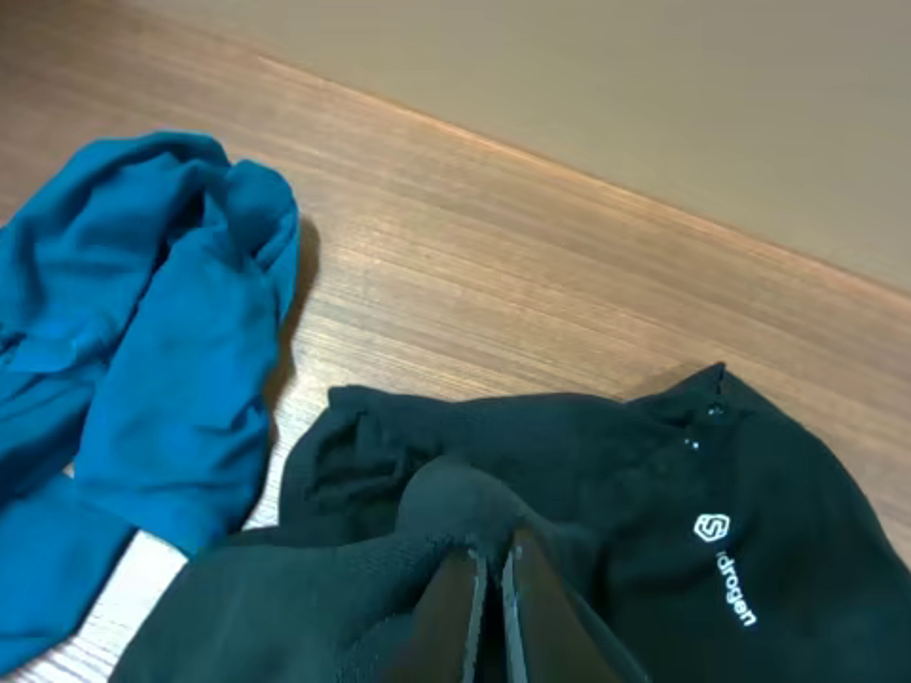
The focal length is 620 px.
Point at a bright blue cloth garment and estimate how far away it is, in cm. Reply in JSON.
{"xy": [86, 350], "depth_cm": 39.3}
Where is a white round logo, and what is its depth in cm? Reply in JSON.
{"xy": [710, 522], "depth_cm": 41.3}
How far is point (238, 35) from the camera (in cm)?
61.2
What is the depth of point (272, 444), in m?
0.427
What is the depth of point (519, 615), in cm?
6.8
